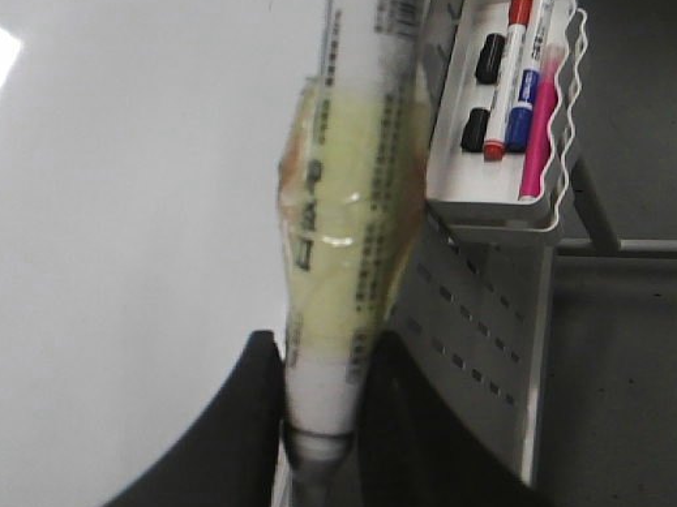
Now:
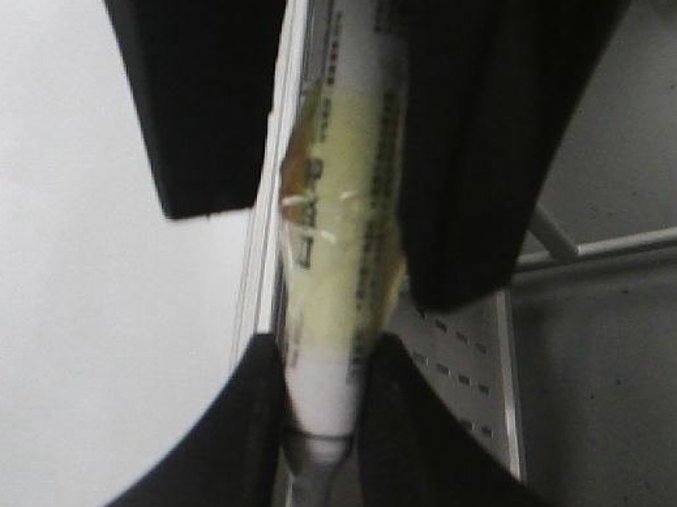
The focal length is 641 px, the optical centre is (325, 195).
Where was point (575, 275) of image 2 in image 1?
[609, 269]
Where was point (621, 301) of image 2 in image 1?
[651, 304]
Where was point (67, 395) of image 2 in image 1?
[144, 261]
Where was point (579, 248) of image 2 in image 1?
[622, 242]
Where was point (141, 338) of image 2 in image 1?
[226, 220]
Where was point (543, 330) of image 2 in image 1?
[564, 317]
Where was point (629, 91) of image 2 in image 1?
out of view
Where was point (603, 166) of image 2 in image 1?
[661, 165]
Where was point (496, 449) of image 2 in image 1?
[515, 418]
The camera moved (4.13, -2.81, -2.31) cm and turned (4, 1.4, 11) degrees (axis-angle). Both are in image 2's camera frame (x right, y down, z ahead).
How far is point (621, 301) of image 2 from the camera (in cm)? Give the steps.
In image 1: (651, 304)
Lens distortion: small
With the camera's turn undone = (651, 304) rotated by (-4, -1.4, -11) degrees = (654, 286)
Shift in x = 654 - 621 = 33 px
Pixels from centre = 654 - 325 = 329 px
Depth = (focal length · move right - pixels from centre · move ahead) / shift = (641 · 4.13 - 329 · (-2.31)) / 33 = (2647.33 - (-759.99)) / 33 = 3407.32 / 33 = 103.3 cm
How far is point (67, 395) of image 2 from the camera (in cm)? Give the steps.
In image 1: (144, 261)
Lens distortion: small
With the camera's turn undone = (144, 261) rotated by (-4, -1.4, -11) degrees = (145, 343)
Shift in x = 145 - 67 = 78 px
Pixels from centre = 145 - 325 = -180 px
Depth = (focal length · move right - pixels from centre · move ahead) / shift = (641 · 4.13 - (-180) · (-2.31)) / 78 = (2647.33 - 415.8) / 78 = 2231.53 / 78 = 28.6 cm
